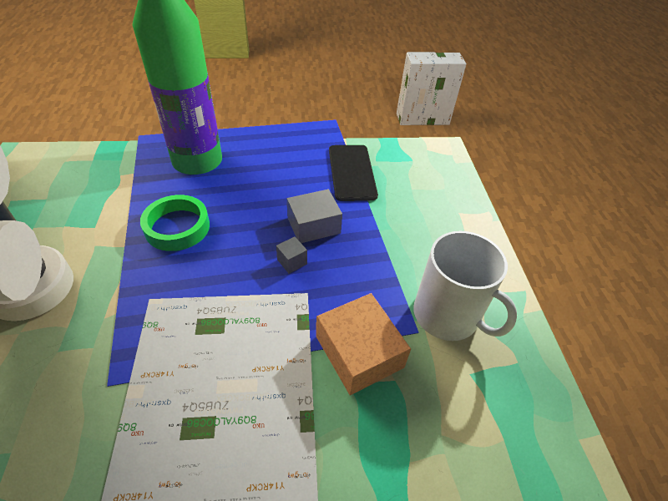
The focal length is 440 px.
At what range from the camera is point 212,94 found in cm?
208.6

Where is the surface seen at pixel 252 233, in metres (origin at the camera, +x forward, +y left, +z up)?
(0.673, 0.124, 0.026)

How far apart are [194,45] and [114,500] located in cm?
56.3

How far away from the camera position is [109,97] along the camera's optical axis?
2.031 m

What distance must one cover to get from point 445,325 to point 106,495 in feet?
1.328

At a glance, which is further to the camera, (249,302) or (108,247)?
(108,247)

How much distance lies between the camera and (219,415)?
1.602 ft

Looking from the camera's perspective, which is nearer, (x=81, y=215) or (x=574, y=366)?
(x=81, y=215)

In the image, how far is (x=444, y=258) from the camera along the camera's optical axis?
0.572m

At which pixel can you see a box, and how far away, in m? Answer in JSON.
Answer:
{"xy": [361, 342], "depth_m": 0.502}

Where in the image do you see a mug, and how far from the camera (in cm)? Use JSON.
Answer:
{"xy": [454, 301], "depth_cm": 50.5}

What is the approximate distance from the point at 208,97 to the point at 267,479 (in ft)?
1.782

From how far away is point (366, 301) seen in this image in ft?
1.772

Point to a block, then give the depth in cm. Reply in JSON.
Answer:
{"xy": [291, 255], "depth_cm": 60.6}

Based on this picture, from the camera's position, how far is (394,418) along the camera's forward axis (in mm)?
496

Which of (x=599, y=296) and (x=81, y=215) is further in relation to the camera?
(x=599, y=296)

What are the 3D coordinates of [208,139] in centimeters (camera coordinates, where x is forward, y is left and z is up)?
(72.5, 20.7, 18.2)

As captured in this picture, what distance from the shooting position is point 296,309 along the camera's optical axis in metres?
0.585

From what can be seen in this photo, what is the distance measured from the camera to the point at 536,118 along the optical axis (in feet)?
6.808

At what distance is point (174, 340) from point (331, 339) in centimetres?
20.0
